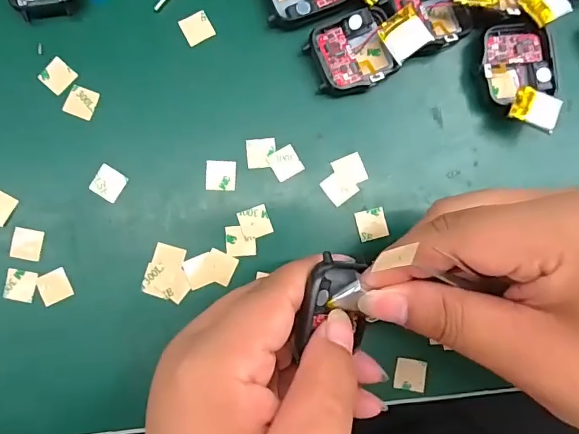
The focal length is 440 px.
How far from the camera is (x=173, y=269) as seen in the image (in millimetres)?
223

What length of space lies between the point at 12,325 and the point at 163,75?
5.84 inches

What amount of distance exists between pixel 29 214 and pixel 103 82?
7.9 cm

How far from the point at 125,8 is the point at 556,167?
0.246 meters

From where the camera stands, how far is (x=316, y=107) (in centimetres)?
23.5

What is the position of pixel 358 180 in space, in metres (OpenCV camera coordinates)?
(0.035, -0.019, 0.237)

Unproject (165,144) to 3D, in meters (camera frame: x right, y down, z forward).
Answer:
(-0.065, -0.038, 0.226)

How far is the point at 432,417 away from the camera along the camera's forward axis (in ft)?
1.165

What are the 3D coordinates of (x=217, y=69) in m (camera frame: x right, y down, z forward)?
(-0.039, -0.079, 0.231)

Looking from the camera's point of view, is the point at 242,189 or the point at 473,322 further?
the point at 242,189

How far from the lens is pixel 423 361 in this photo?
0.780 feet

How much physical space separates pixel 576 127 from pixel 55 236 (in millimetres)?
283

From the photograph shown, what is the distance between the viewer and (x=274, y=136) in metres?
0.233

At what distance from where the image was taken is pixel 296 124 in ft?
0.769

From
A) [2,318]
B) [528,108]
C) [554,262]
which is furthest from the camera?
[528,108]

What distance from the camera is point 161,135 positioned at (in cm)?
22.6

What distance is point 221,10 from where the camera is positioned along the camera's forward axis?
0.758 ft

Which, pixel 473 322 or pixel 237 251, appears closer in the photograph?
pixel 473 322

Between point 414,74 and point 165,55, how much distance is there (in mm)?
132

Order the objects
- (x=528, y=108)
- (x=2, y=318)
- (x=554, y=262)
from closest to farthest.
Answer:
(x=554, y=262) < (x=2, y=318) < (x=528, y=108)

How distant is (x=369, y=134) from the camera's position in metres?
0.238

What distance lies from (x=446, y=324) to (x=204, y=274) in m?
0.113
